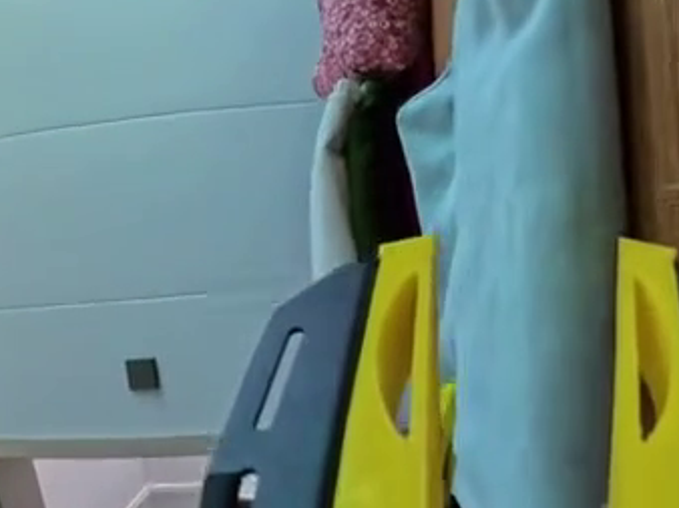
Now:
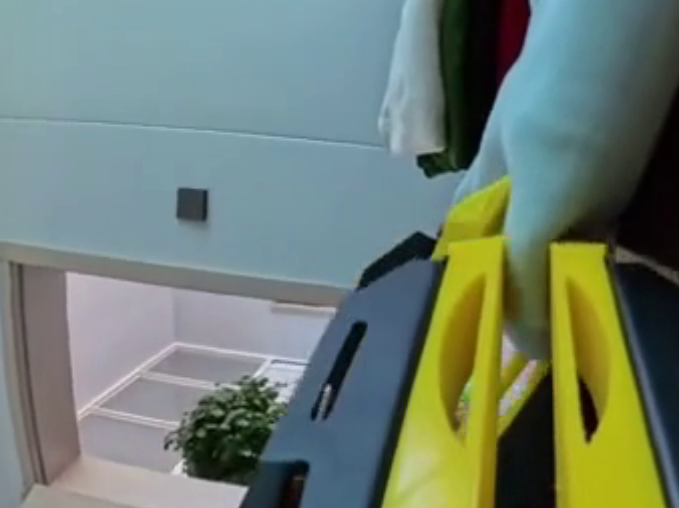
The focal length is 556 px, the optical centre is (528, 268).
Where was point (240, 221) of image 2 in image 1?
[191, 384]
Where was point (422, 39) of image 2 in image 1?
[336, 228]
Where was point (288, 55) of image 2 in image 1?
[206, 213]
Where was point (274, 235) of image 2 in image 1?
[229, 392]
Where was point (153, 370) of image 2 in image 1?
out of view
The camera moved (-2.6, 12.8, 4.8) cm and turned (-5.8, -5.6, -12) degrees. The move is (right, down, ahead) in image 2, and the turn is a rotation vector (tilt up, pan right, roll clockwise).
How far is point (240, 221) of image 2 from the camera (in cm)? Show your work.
Same point in image 1: (191, 384)
Lens distortion: too large to triangulate
Depth ~ 149.2 cm
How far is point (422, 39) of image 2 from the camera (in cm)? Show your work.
Same point in image 1: (336, 228)
Lens distortion: too large to triangulate
Depth ~ 69.0 cm
